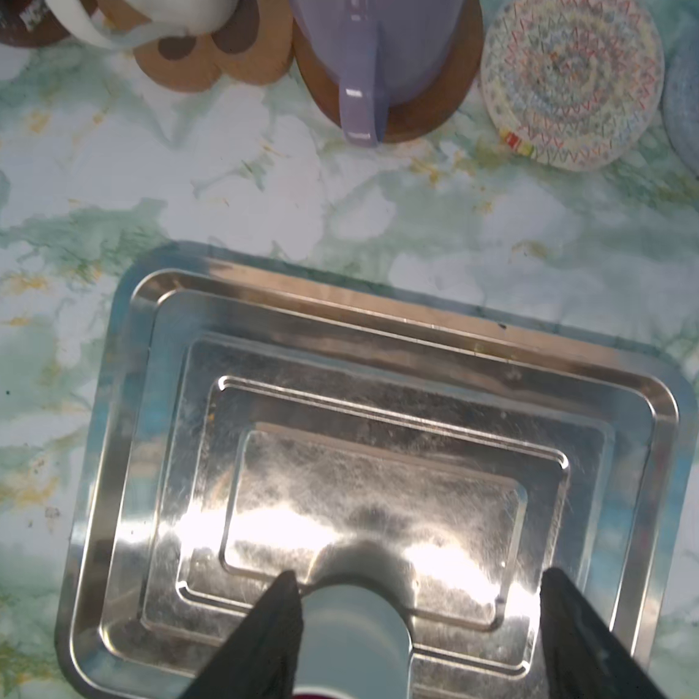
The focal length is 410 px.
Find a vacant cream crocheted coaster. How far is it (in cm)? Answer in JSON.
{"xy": [571, 86], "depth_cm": 24.5}
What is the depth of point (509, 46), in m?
0.24
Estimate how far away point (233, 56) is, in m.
0.25
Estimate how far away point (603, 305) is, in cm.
25.1
